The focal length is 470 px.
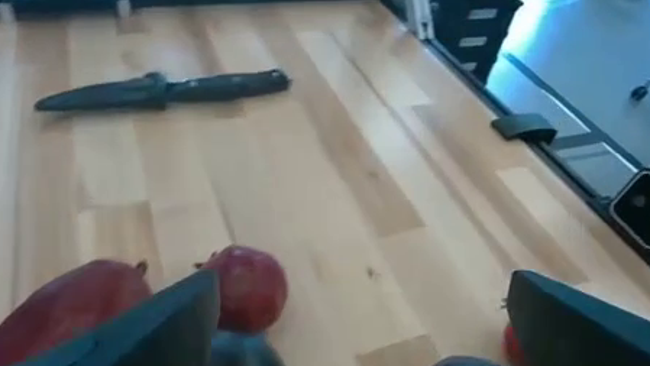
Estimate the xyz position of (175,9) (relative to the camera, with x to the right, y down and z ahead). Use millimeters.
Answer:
(-165, -192, 533)

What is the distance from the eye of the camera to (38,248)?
0.919ft

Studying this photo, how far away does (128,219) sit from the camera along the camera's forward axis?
0.305m

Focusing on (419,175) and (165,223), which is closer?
(165,223)

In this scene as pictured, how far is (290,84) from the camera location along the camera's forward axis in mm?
442

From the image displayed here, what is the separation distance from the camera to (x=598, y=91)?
237.3 centimetres

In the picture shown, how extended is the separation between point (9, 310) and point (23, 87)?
8.80 inches

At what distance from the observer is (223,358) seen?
19.3cm

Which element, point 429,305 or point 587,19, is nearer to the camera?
point 429,305

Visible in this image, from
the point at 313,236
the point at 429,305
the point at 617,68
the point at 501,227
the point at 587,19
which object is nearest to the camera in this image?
the point at 429,305

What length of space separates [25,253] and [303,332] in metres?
0.171

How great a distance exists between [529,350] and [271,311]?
162 millimetres

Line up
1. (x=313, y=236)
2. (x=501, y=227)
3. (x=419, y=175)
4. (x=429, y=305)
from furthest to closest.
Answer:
(x=419, y=175), (x=501, y=227), (x=313, y=236), (x=429, y=305)

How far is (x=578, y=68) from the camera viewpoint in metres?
2.538

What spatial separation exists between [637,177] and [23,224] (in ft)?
1.352

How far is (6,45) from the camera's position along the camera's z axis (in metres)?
0.438

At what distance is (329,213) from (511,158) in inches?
7.09

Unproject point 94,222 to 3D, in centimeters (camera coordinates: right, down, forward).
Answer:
(-14.7, 2.5, 29.9)

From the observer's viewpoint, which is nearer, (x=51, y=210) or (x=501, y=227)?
(x=51, y=210)

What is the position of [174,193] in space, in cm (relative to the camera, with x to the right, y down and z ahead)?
(-10.4, 0.7, 32.7)

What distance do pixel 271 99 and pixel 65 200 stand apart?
0.190 m

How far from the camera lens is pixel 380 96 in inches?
17.90

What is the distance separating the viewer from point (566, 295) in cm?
8.8
